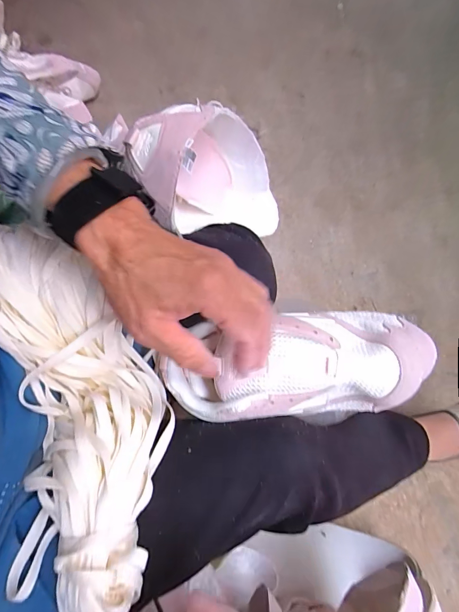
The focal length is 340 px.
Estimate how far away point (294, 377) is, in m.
0.282
